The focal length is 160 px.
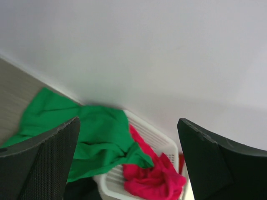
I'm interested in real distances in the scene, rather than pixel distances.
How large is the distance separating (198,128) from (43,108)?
0.455 meters

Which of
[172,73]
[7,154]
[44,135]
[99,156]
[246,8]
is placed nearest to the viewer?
[7,154]

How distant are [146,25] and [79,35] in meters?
0.149

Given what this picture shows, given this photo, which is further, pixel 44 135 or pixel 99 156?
pixel 99 156

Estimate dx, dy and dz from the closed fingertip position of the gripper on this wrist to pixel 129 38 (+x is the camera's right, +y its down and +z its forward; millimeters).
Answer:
(-7, -150, 195)

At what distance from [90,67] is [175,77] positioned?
221mm

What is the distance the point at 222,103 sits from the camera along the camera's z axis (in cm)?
45.9

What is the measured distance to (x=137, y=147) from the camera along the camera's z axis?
1.811 feet

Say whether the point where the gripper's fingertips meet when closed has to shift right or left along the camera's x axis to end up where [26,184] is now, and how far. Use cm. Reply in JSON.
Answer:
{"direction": "left", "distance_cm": 4.5}

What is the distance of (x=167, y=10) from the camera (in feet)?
0.936

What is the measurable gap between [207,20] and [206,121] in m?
0.350

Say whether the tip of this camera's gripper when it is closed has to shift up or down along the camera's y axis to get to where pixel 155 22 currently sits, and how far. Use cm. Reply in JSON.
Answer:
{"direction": "up", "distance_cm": 16.6}

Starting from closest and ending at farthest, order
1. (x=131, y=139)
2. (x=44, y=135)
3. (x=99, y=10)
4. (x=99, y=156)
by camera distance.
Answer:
(x=44, y=135) < (x=99, y=10) < (x=99, y=156) < (x=131, y=139)

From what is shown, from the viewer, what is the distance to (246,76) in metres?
0.370

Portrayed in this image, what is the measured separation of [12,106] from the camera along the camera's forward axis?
0.416m

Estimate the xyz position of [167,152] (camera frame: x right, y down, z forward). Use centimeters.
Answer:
(14.5, 22.5, 71.4)

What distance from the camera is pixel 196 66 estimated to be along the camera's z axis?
0.371 metres

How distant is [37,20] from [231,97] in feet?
1.647

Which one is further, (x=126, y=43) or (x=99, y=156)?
(x=99, y=156)

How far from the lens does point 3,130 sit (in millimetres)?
388

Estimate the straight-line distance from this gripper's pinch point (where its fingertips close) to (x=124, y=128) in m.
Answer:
0.378

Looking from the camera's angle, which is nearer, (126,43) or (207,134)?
(207,134)

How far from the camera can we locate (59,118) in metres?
0.472

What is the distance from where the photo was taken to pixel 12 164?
6.5 centimetres

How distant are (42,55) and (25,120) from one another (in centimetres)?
17.4

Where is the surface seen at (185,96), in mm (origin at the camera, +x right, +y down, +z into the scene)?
(145, -14, 460)

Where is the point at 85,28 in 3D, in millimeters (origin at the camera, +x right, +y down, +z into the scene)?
(-101, -153, 342)
